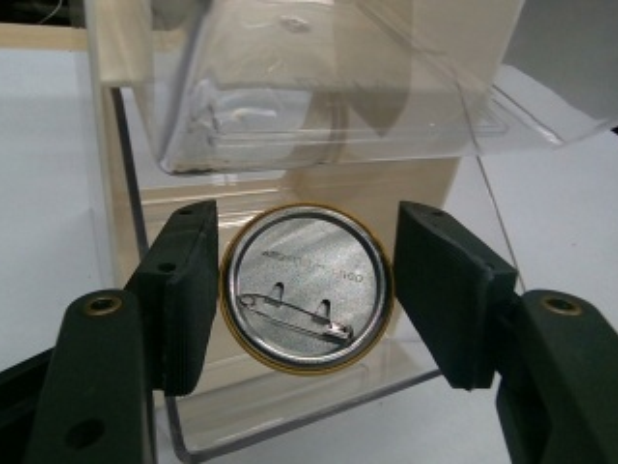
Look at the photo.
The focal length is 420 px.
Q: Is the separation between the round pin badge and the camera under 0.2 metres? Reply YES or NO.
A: YES
